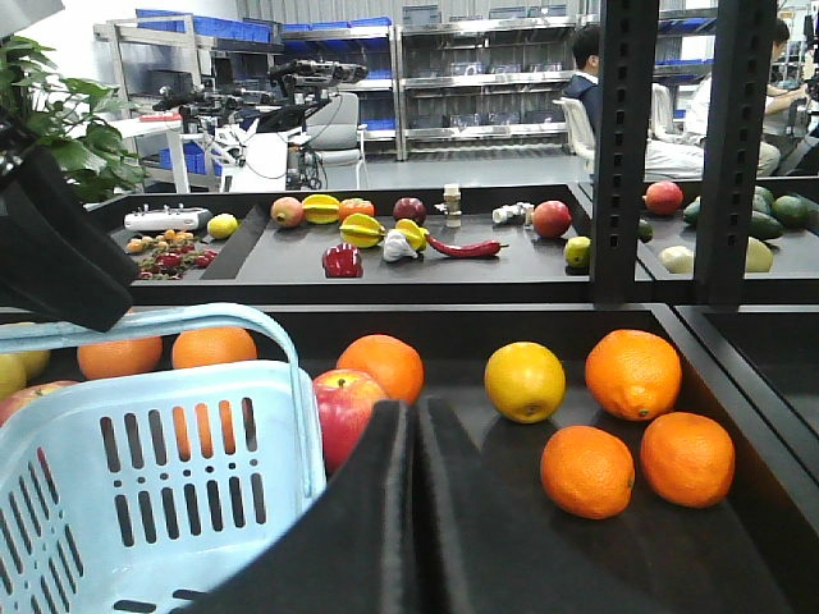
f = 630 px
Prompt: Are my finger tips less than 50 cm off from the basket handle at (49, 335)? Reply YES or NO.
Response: YES.

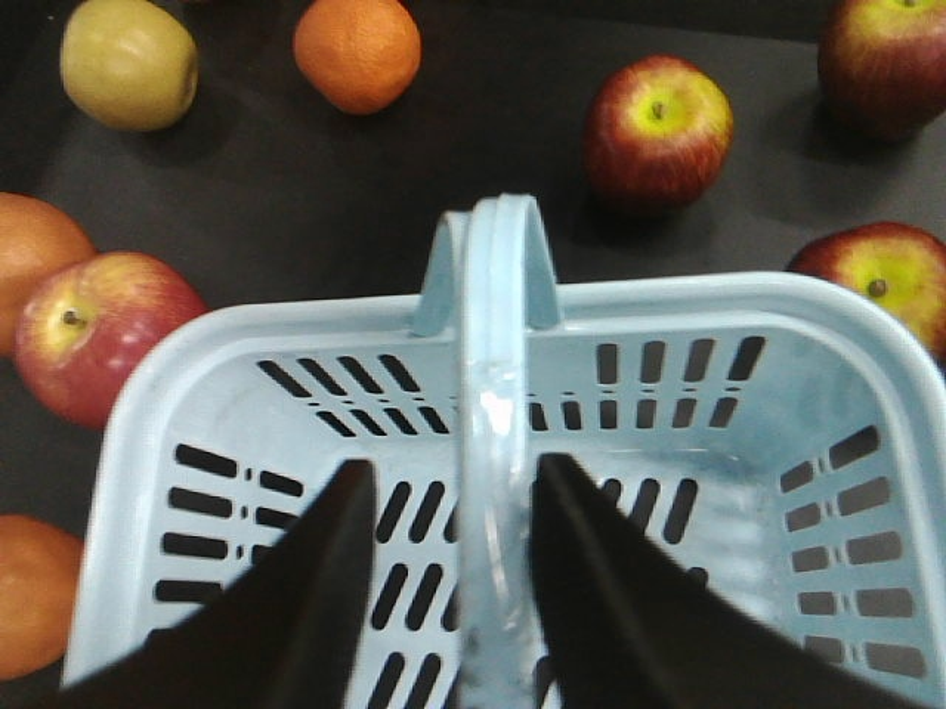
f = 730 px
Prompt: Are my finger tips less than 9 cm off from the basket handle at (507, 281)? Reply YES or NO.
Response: YES.

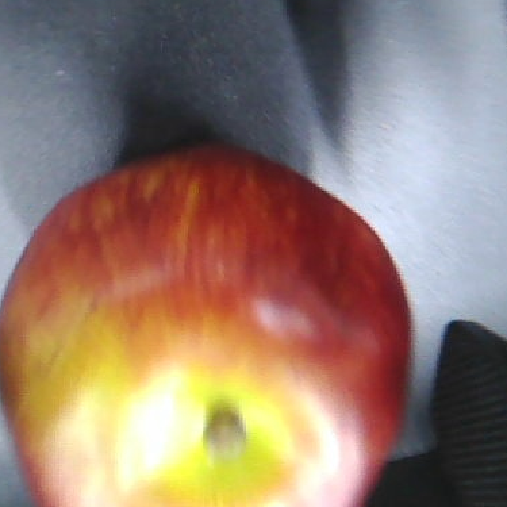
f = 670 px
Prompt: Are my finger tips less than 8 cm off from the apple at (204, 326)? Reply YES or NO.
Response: YES.

